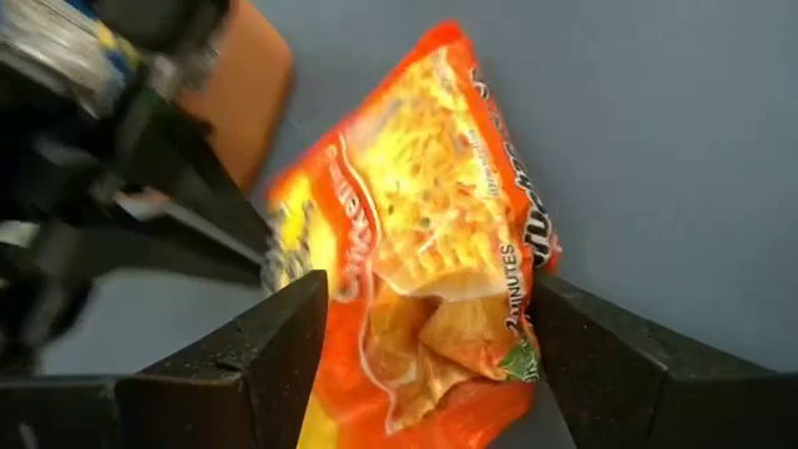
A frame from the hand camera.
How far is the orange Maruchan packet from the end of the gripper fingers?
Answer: 2.5 centimeters
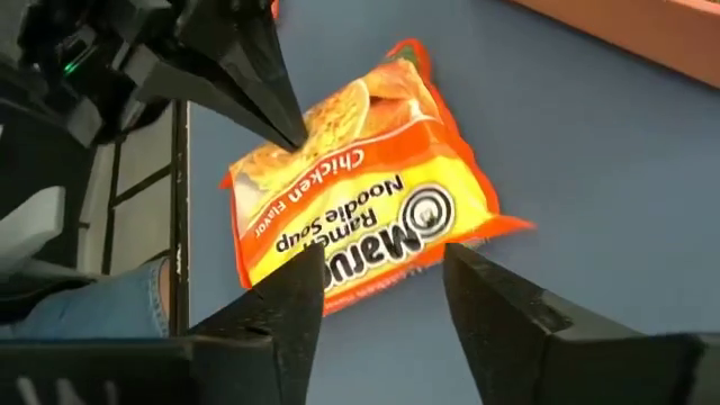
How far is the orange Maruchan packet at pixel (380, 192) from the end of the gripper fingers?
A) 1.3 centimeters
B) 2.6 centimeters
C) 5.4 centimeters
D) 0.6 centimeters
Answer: C
